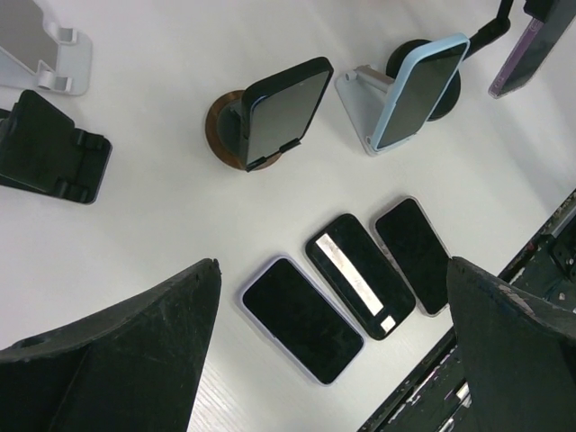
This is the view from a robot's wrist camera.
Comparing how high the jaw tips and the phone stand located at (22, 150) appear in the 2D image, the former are lower.
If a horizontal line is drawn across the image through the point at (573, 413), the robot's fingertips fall above it.
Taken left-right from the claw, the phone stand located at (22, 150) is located 23.8 cm left.
